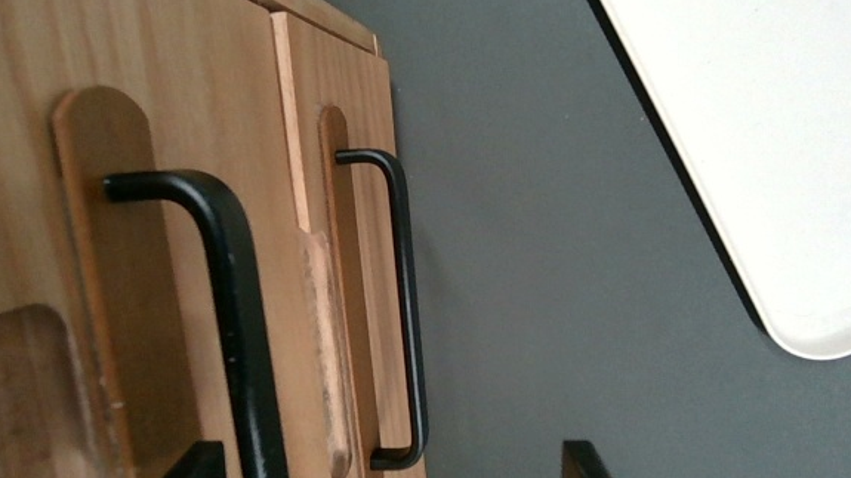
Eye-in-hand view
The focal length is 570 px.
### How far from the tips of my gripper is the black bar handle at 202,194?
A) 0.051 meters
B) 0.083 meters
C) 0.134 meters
B) 0.083 meters

